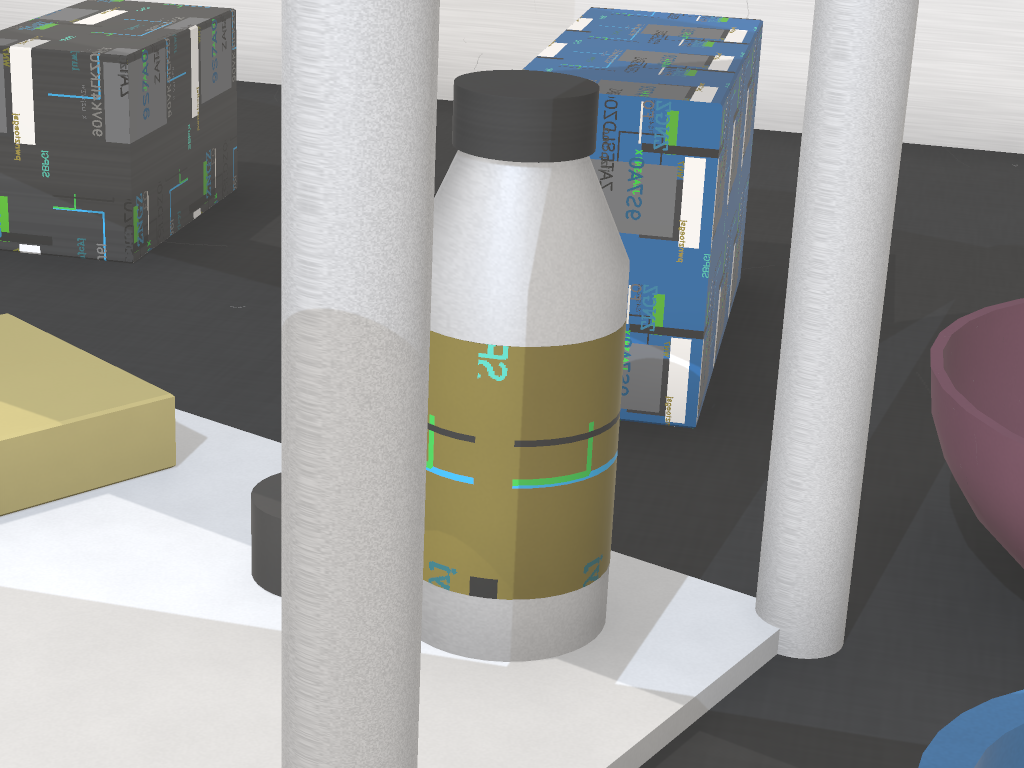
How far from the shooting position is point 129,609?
415 millimetres

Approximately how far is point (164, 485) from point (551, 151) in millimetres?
164

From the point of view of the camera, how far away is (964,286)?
70.5 cm

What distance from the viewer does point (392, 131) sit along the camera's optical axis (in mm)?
243

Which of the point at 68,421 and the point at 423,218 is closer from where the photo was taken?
the point at 423,218

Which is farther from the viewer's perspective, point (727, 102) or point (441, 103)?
point (441, 103)

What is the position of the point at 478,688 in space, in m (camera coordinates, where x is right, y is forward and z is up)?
(-0.007, 0.389, -0.064)

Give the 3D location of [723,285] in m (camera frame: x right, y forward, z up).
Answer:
(0.069, 0.607, 0.032)

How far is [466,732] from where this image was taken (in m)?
0.372

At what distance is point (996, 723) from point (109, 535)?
0.762 feet

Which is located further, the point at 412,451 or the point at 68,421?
the point at 68,421

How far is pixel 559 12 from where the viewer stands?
0.962 m

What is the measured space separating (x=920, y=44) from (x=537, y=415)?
0.604m

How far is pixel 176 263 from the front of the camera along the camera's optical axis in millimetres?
689

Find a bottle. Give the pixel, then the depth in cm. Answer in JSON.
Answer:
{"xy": [522, 374], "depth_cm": 37.7}

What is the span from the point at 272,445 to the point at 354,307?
26.5cm

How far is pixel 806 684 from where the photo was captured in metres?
0.410

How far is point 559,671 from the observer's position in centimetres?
39.7
